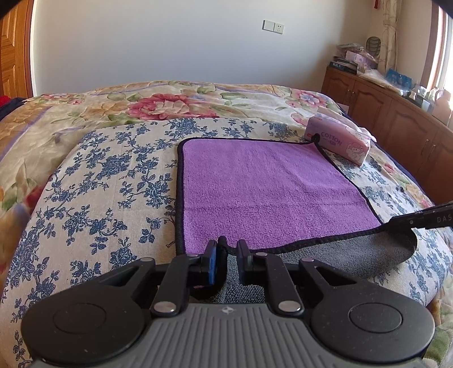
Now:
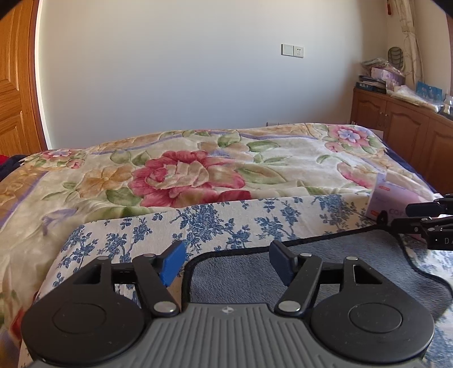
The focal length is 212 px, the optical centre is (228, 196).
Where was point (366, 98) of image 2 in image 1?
[337, 76]
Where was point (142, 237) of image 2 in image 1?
[143, 132]
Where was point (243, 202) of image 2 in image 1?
[214, 118]
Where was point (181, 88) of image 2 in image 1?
[166, 50]
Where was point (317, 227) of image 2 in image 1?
[265, 136]
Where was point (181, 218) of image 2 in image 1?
[171, 124]
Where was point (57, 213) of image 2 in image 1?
[66, 130]
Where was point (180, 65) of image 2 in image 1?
[168, 30]
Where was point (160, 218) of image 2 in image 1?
[156, 123]
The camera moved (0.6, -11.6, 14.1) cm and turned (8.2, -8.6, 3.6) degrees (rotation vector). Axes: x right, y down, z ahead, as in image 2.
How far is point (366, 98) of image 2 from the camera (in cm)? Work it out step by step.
In image 1: (337, 76)
Lens distortion: too large to triangulate
Depth ~ 121.5 cm
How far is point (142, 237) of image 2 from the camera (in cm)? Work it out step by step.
In image 1: (143, 132)
Lens distortion: too large to triangulate
Depth ~ 27.1 cm
